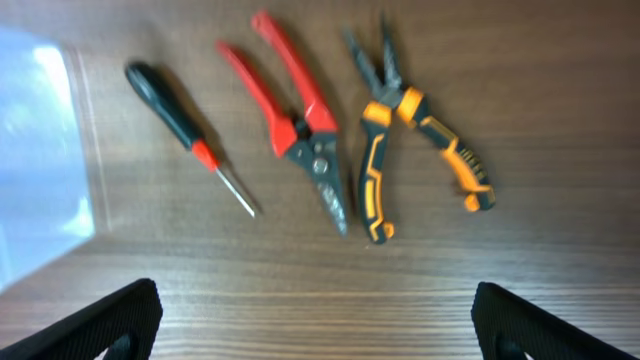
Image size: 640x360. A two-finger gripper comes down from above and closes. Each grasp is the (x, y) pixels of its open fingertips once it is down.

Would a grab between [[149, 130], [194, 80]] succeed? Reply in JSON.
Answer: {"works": true}

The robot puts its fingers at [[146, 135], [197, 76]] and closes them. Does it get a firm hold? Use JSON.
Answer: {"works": true}

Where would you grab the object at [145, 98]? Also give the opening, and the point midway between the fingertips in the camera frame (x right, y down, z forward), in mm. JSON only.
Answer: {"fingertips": [[162, 133], [197, 101]], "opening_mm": 38, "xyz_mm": [-106, -47, 250]}

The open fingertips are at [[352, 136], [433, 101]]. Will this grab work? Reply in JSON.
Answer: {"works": true}

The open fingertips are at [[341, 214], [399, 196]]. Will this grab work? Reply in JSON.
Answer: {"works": true}

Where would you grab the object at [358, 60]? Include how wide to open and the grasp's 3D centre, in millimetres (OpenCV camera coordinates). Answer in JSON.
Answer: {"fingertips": [[346, 148], [463, 119]], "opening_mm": 87, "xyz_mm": [64, -33, 238]}

